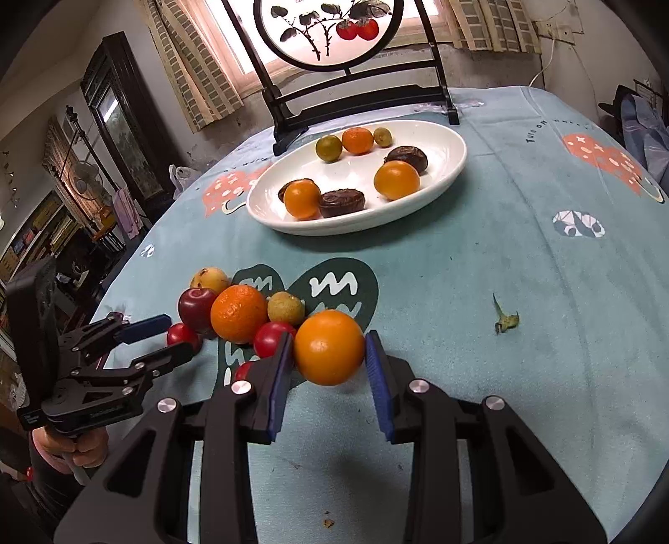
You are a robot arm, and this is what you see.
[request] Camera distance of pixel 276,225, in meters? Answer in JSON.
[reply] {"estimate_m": 0.212}
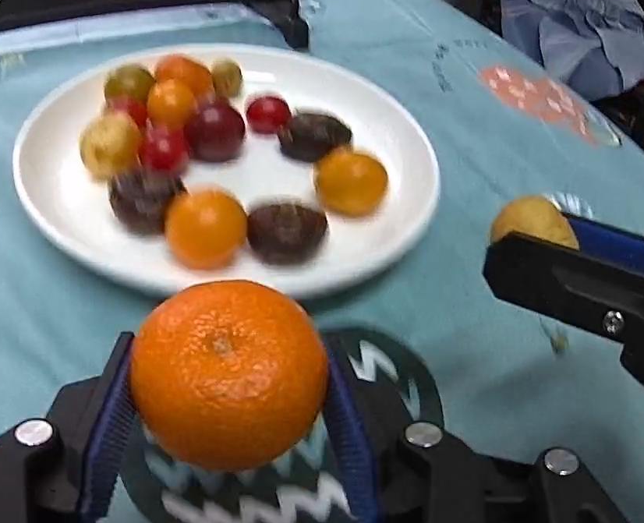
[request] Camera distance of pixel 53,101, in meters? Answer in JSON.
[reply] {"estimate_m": 0.267}
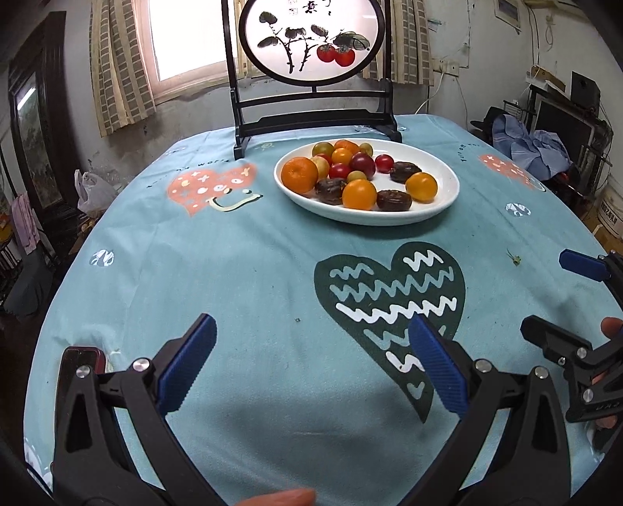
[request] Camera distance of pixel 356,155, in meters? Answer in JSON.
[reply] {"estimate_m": 0.314}
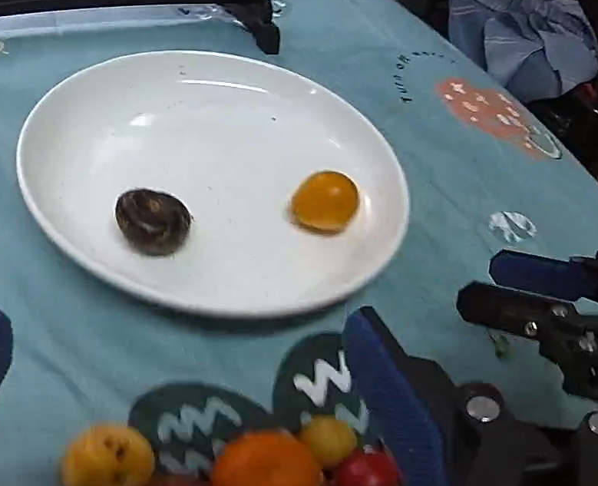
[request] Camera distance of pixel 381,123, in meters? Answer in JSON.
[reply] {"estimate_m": 0.416}
